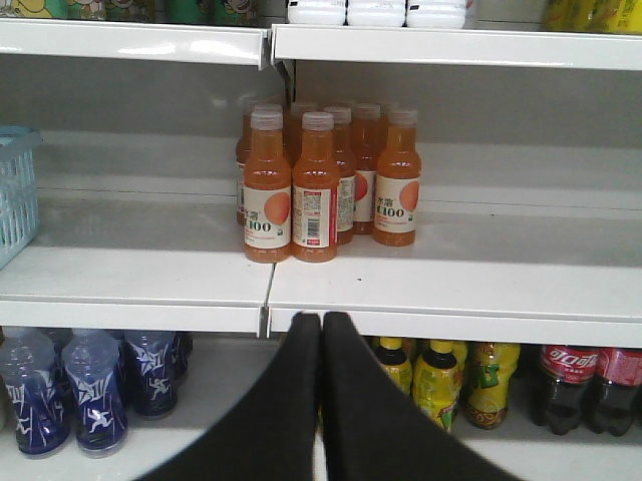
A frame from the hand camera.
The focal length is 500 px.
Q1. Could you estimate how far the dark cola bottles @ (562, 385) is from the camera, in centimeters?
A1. 75.9 cm.

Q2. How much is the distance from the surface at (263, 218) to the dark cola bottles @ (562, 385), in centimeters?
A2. 52.1 cm.

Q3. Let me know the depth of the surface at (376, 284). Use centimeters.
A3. 62.6 cm.

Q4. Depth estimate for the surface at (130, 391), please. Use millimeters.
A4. 781 mm.

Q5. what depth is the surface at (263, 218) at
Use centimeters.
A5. 64.4 cm.

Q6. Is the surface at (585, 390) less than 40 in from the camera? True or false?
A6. True.

